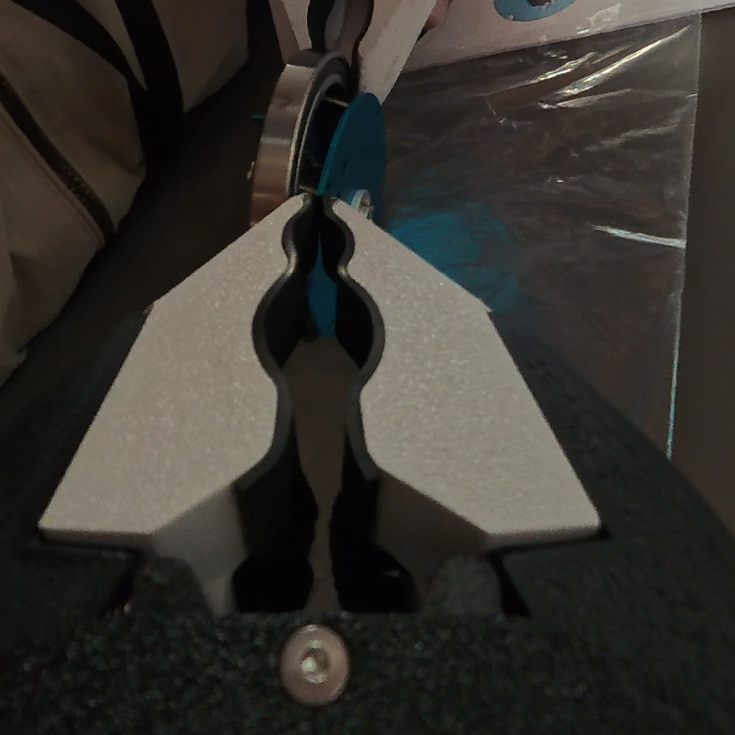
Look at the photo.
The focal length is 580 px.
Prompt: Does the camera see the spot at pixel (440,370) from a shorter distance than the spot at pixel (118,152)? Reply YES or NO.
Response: YES

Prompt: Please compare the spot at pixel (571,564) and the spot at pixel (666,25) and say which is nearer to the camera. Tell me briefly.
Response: the spot at pixel (571,564)

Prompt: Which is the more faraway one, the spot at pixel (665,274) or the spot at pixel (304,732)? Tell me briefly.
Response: The more distant is the spot at pixel (665,274).

